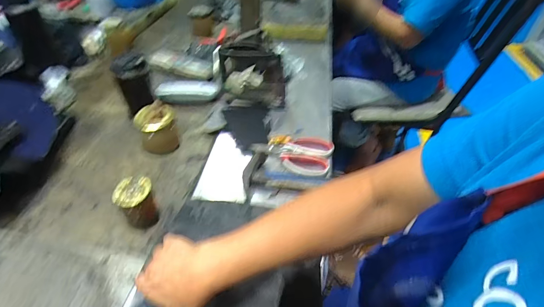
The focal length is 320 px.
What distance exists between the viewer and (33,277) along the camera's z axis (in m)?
0.444

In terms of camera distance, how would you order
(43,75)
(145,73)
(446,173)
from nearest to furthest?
(446,173)
(145,73)
(43,75)

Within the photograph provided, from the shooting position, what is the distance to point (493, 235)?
0.191 meters

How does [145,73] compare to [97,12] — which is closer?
[145,73]

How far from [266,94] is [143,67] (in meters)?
0.302

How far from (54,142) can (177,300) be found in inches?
21.67

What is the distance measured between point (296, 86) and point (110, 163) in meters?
0.539

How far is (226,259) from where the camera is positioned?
318 millimetres

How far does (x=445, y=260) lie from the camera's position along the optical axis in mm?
191

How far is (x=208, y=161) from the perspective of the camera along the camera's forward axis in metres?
0.689

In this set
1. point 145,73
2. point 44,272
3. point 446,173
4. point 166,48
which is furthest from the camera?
point 166,48

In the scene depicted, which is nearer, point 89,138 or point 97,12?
point 89,138

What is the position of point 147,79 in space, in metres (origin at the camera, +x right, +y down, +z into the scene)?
(-0.302, -0.179, 0.762)

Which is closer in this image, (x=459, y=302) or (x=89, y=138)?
(x=459, y=302)

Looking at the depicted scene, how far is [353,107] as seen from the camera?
124.1cm

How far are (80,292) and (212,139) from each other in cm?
39.5

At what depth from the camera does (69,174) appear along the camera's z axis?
641 mm

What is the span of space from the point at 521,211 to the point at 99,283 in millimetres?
482

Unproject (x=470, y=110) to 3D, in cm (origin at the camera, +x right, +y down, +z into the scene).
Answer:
(74.0, -15.9, 117.3)

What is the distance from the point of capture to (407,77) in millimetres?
1177

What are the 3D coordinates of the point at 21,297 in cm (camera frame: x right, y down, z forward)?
(-33.7, 19.4, 42.5)

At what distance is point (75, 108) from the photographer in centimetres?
78.5

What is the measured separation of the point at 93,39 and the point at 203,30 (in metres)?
0.372
